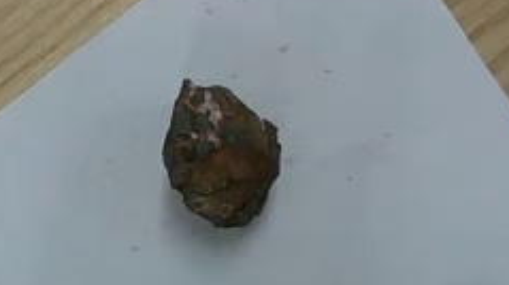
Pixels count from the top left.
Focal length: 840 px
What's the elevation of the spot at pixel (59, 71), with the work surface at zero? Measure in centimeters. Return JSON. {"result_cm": 0.0}
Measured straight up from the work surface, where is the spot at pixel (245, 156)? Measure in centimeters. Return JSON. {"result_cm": 2.0}
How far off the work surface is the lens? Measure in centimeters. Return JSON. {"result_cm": 16.0}
